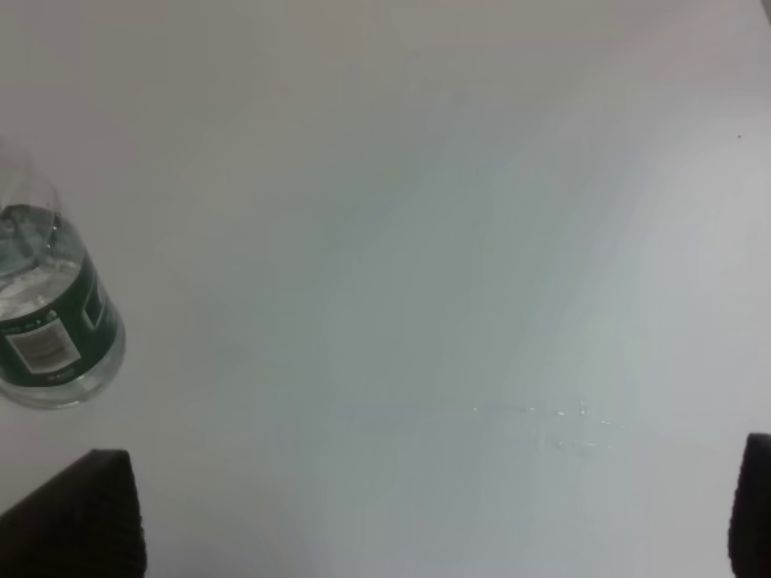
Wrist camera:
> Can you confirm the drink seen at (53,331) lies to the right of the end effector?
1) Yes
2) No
2
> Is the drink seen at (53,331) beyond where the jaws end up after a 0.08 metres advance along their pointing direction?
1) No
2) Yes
2
